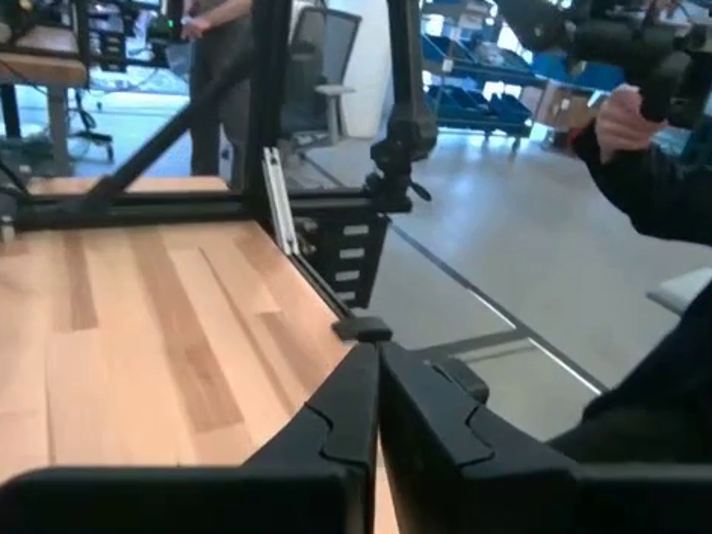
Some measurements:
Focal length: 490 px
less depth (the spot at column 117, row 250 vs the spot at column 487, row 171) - The spot at column 117, row 250
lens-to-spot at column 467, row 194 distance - 3.89 m
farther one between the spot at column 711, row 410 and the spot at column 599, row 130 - The spot at column 711, row 410
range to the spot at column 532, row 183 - 4.53 m
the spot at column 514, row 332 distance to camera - 2.19 m
